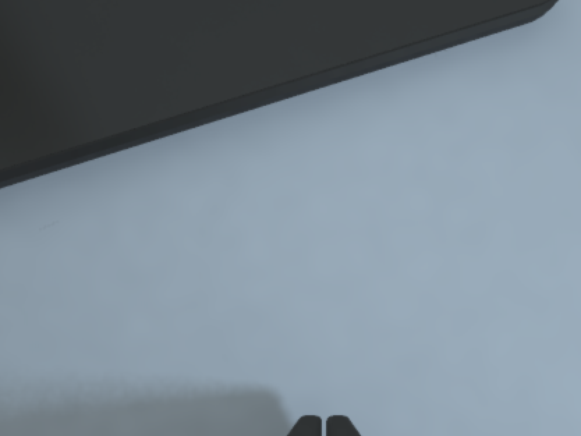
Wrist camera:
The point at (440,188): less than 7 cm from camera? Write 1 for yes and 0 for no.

0

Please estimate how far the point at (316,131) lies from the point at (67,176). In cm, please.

5.5 cm

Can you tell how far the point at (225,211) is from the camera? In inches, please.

6.1 in

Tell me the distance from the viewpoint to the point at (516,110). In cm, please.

16.7 cm

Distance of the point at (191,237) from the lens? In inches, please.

6.1 in

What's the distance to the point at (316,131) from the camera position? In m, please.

0.161 m

